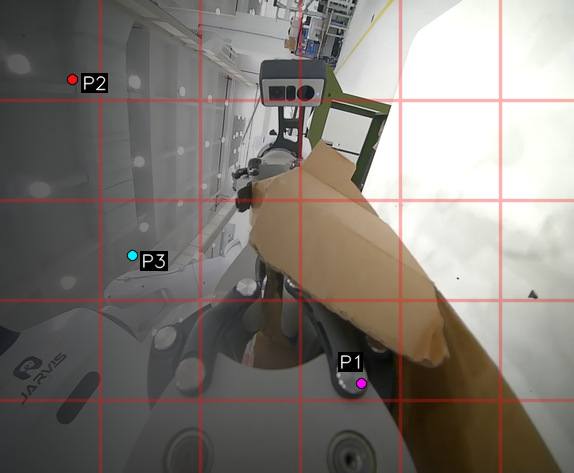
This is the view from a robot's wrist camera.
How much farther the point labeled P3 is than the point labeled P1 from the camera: 13.8 feet.
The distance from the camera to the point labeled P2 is 9.1 feet.
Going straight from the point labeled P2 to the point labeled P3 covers 10.2 feet.
